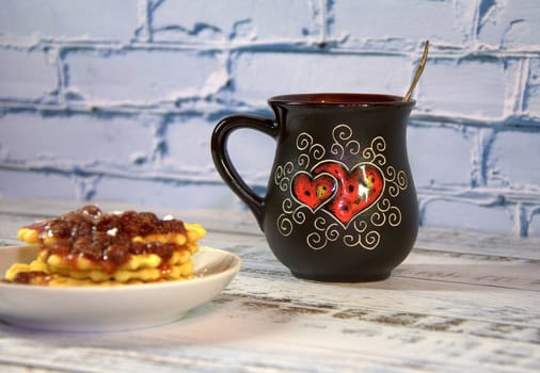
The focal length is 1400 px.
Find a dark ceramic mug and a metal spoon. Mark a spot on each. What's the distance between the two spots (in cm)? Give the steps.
Dark ceramic mug: at (331, 183), depth ≈ 79.5 cm
Metal spoon: at (417, 73), depth ≈ 84.1 cm
Difference across the image ≈ 8.6 cm
Depth difference = 84.1 − 79.5 = 4.6 cm
Distance = √(difference across the image² + depth difference²) = √(8.6² + 4.6²) = 9.8 cm
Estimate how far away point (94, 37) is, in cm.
114.7
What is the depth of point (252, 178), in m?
1.11
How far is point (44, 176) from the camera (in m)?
1.20
